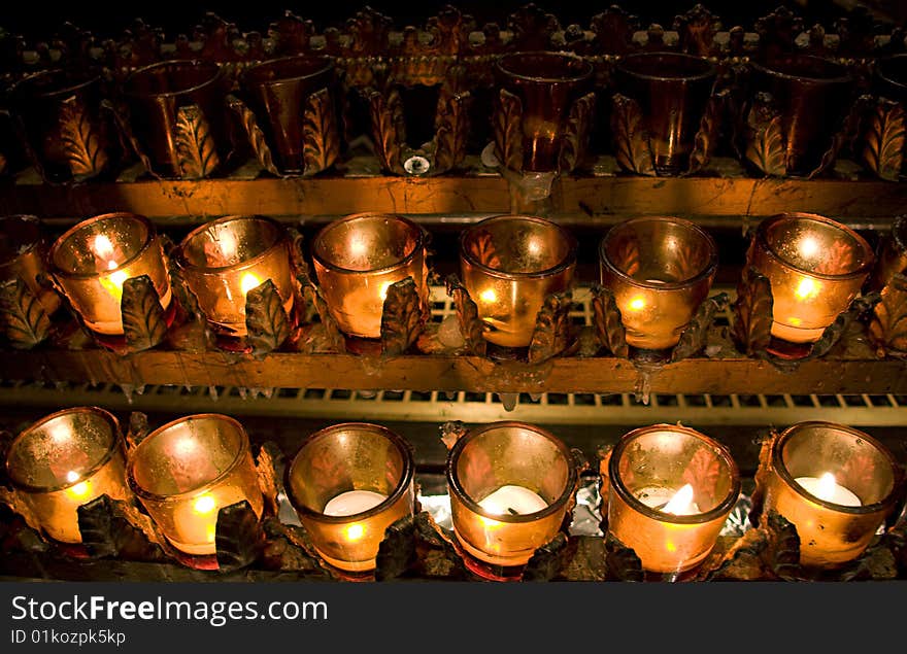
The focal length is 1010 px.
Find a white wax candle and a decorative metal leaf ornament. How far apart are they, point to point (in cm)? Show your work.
White wax candle: pixel (512, 501), depth ≈ 47.8 cm
Decorative metal leaf ornament: pixel (752, 313), depth ≈ 43.6 cm
Difference in the image plane ≈ 13.5 cm
Depth difference = 47.8 - 43.6 = 4.2 cm
Straight-line distance = sqrt(difference in the image plane^2 + depth difference^2) = sqrt(13.5^2 + 4.2^2) = 14.1 cm
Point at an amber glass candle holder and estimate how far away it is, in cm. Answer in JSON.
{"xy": [508, 491], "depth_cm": 48.1}
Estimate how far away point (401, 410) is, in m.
0.574
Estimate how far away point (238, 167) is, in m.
0.509
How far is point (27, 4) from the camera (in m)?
0.631
